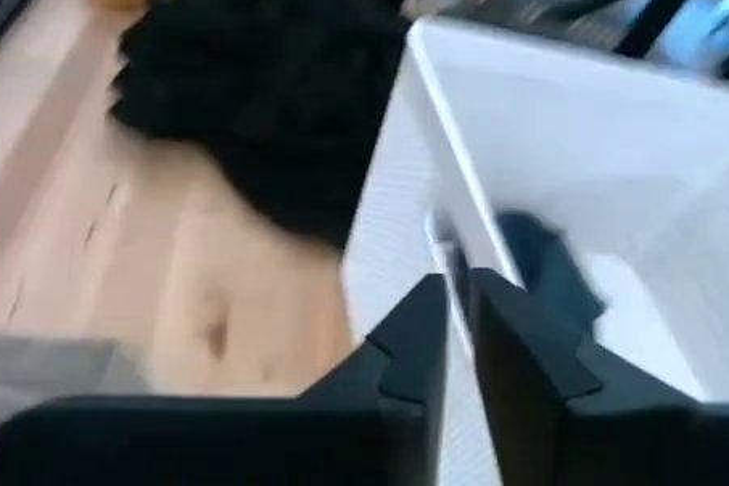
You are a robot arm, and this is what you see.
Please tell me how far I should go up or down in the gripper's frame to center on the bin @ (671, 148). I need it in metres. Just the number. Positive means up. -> -0.057
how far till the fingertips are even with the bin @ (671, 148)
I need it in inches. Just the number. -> 14.1
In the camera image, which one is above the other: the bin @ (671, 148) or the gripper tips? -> the bin @ (671, 148)
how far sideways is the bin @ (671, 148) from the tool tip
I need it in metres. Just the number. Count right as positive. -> 0.216
